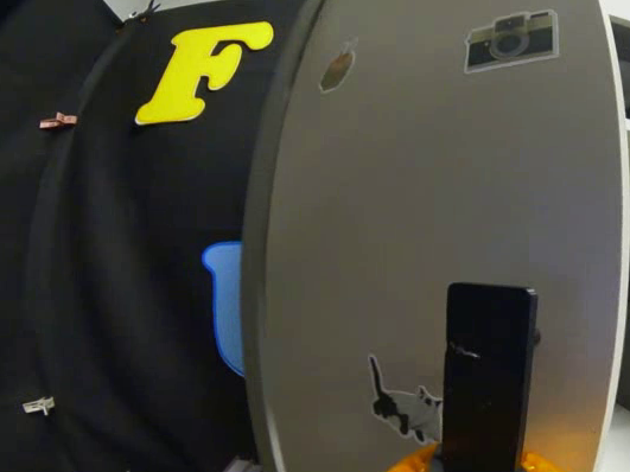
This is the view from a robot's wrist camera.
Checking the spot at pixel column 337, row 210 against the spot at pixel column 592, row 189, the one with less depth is the spot at pixel column 592, row 189.
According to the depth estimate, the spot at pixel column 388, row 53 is 20 cm from the camera.
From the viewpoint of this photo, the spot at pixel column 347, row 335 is 19 cm away.
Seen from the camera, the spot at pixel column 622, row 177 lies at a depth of 9 cm.
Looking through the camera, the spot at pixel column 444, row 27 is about 17 cm away.
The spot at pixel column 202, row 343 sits 71 cm from the camera.
